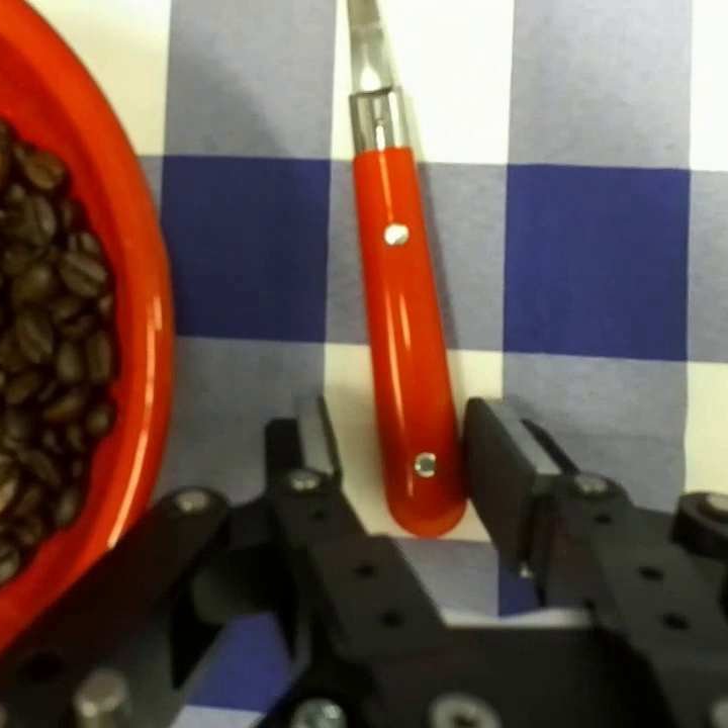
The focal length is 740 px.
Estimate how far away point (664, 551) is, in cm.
10.3
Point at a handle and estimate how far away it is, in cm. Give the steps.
Position in the image: (404, 322)
Opposite edges: (386, 148), (429, 536)
Size in pixels = √((429 - 386)² + (536 - 148)²) = 390 px
True size ≈ 8.5 cm
Distance = focal length × true size / size in pixels = 740 × 8.5 / 390 = 16.1 cm
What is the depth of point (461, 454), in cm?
16.5
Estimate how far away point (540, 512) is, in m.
0.135
